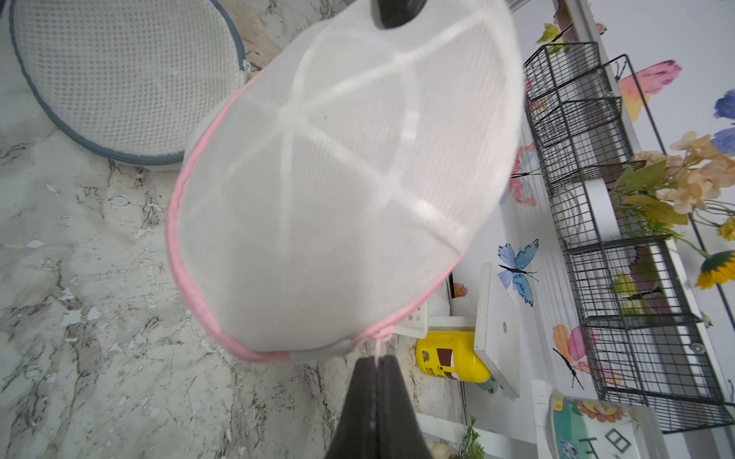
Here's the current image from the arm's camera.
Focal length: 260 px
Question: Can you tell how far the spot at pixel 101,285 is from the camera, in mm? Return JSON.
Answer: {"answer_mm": 217}

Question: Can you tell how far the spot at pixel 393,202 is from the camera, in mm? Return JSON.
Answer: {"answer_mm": 82}

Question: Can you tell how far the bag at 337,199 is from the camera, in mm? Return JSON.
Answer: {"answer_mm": 87}

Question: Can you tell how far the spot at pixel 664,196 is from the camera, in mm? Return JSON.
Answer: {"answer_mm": 326}

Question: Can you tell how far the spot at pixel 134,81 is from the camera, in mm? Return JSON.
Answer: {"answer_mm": 224}

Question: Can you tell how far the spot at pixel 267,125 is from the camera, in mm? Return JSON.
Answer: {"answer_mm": 96}

